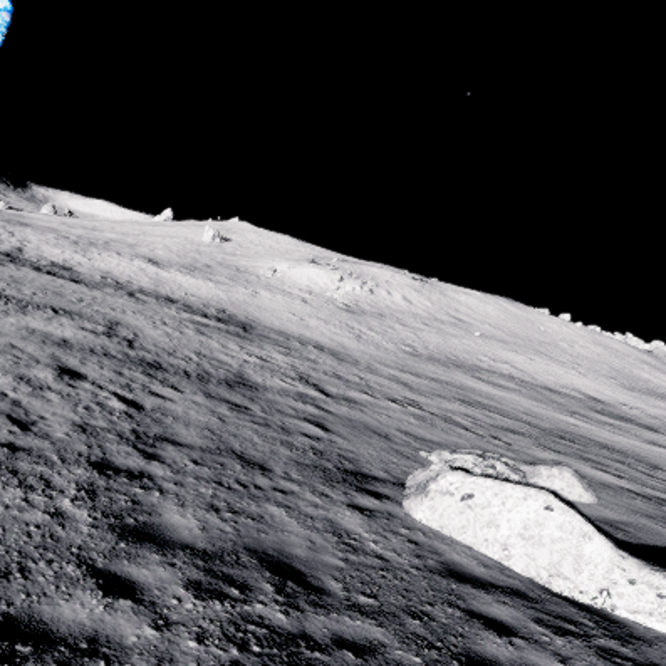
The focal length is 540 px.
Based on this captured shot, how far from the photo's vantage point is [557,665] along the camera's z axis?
17.3ft

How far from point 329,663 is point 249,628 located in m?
0.79

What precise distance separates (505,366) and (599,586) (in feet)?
128

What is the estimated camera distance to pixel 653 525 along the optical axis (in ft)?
42.7

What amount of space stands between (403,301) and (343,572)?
5444 cm

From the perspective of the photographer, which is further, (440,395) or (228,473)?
(440,395)

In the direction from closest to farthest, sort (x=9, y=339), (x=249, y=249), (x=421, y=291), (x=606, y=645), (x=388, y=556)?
(x=606, y=645) → (x=388, y=556) → (x=9, y=339) → (x=421, y=291) → (x=249, y=249)

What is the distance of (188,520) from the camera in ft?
22.0

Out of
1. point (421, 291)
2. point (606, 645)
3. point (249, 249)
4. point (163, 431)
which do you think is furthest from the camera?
point (249, 249)

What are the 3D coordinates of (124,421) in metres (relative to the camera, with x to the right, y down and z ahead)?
(-4.09, 1.77, 10.27)

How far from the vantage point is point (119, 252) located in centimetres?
5362

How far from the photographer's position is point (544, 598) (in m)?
7.00

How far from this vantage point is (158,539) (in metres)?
5.98

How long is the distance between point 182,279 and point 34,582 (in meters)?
43.9

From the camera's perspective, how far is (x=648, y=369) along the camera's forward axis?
65.3 m

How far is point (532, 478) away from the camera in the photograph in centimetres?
1375

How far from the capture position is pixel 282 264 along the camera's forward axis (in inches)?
2507

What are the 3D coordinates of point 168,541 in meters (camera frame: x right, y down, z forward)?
(-1.92, 2.44, 6.00)

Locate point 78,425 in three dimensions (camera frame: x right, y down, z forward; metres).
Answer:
(-4.62, 1.69, 9.42)

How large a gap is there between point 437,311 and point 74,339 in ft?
158

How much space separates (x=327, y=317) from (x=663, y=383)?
130ft

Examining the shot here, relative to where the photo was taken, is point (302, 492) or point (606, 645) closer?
point (606, 645)

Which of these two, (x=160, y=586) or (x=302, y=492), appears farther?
(x=302, y=492)
